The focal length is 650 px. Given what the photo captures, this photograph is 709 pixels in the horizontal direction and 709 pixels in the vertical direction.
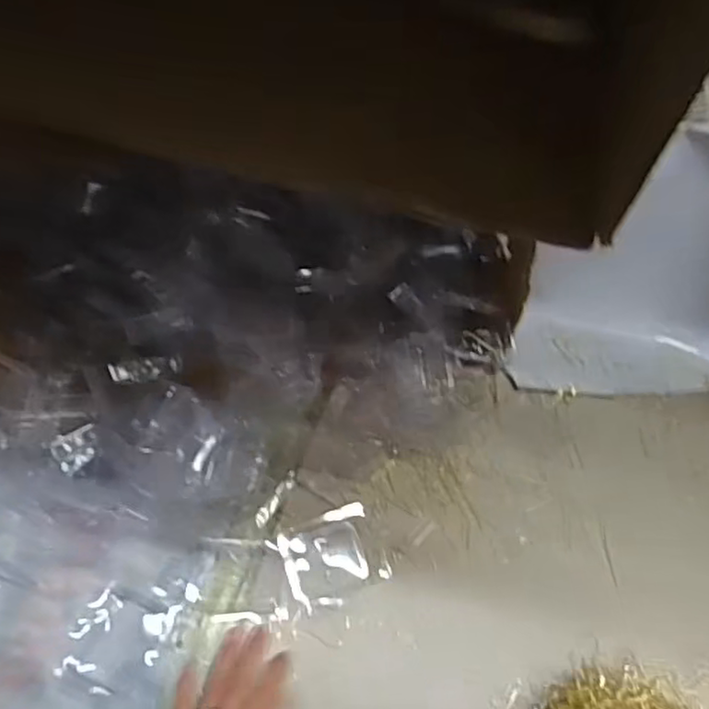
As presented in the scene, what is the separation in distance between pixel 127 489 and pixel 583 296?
0.535 meters

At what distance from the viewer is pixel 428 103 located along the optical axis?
64.9cm

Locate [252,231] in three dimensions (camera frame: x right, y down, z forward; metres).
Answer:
(-0.105, -0.127, 0.670)

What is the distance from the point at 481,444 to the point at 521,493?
6.6 cm

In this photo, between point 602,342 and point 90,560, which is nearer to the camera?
point 90,560

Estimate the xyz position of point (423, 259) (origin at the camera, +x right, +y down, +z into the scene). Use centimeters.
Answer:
(7.0, -9.7, 65.8)

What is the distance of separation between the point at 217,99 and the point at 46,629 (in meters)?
0.520

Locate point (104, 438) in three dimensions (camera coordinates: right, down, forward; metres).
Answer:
(-0.238, 0.080, 0.617)

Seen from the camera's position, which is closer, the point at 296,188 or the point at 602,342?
the point at 296,188

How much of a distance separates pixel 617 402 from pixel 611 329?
3.51 inches

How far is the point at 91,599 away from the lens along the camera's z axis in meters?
0.558

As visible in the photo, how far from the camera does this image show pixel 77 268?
2.059ft

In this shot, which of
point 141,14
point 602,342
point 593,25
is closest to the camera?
point 593,25

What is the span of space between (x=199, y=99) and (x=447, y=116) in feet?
0.826

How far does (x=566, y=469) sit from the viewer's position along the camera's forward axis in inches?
26.44

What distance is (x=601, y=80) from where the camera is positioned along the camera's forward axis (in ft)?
1.813

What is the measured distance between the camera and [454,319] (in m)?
0.660

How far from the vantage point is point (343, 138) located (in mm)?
675

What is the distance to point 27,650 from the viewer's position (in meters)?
0.536

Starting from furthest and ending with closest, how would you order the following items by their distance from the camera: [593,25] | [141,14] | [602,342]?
[602,342], [141,14], [593,25]

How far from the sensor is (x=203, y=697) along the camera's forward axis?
1.559ft

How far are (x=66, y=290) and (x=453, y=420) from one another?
414 millimetres

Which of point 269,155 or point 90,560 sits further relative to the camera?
point 269,155
